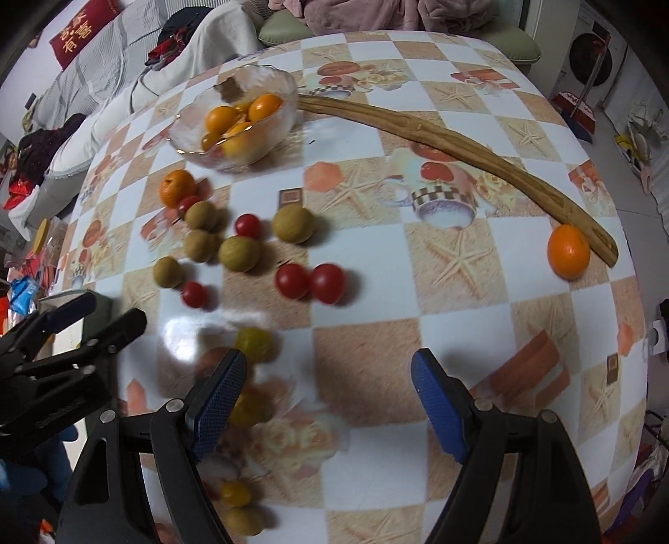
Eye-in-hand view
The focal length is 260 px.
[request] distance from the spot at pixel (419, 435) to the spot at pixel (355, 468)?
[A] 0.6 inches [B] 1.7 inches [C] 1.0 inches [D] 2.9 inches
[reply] B
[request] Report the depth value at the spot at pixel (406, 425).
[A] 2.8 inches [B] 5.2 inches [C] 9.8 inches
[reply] B
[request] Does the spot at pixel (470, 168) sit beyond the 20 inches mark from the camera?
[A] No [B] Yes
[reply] A
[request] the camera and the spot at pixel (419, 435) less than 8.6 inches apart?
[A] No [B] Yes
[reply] B
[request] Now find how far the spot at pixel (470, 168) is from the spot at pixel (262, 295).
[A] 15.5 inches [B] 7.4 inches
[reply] B
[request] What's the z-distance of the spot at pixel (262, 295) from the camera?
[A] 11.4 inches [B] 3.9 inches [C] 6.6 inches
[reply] C
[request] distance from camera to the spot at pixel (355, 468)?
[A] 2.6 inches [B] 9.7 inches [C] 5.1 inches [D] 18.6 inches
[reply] C
